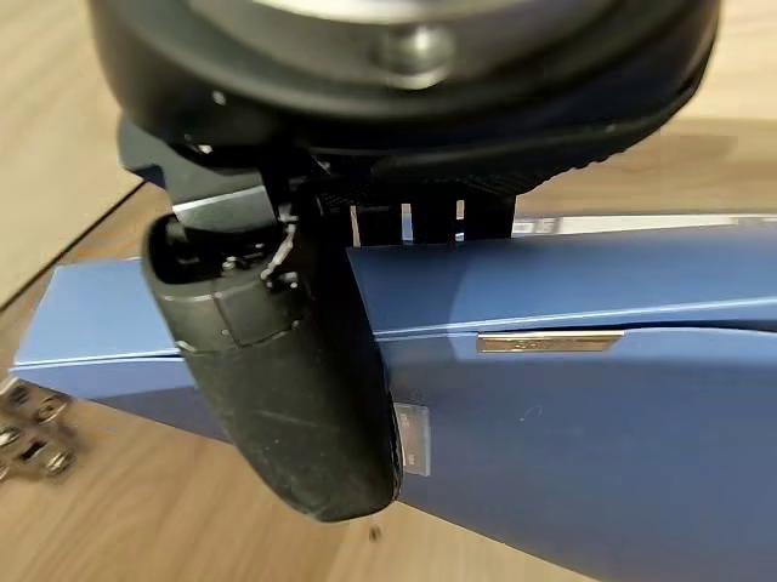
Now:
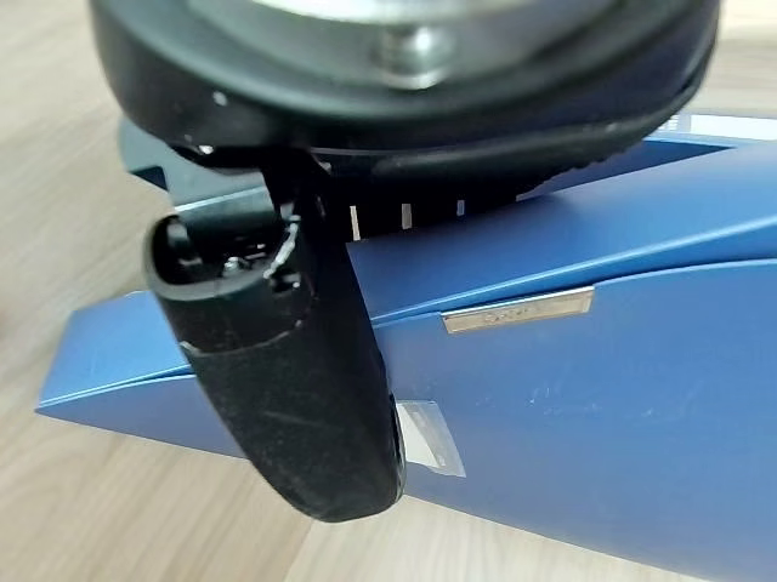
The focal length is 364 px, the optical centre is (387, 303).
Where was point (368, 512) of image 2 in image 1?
on the gripper
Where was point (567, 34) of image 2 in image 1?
on the gripper
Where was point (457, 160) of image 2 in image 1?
on the gripper
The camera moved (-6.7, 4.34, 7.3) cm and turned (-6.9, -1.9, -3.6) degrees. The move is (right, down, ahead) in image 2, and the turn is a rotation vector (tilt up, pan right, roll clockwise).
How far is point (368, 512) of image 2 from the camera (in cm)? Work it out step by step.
Same point in image 1: it moves with the camera, so can't triangulate
Estimated depth ≈ 10.1 cm
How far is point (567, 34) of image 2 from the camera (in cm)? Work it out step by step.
Same point in image 1: it moves with the camera, so can't triangulate
Estimated depth ≈ 4.6 cm
